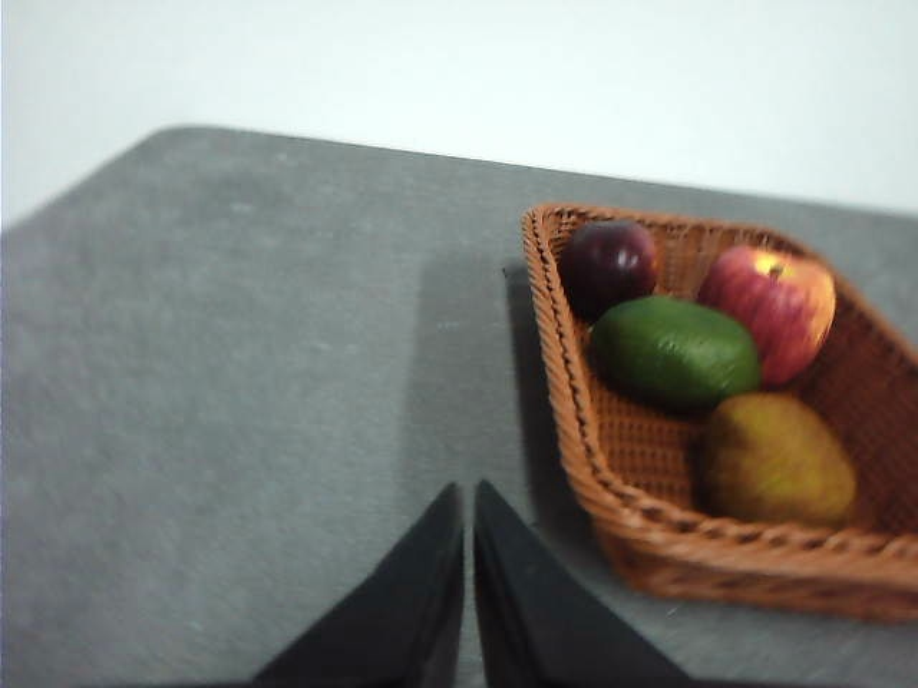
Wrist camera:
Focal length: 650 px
From the camera's view, is it false that the kiwifruit is to the left of the gripper?
Yes

If the camera wanted to lean toward the wicker basket at pixel [687, 538], which way would it lean, right or left?
Right

